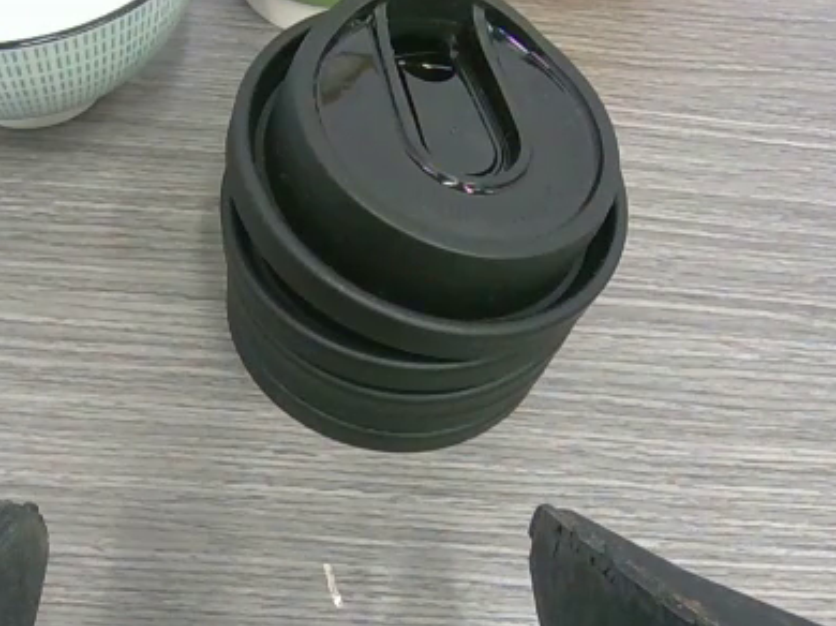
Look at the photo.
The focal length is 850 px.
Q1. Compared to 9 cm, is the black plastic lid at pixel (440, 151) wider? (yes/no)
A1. no

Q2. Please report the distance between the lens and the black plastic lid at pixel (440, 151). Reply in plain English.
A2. The depth of the black plastic lid at pixel (440, 151) is 169 mm.

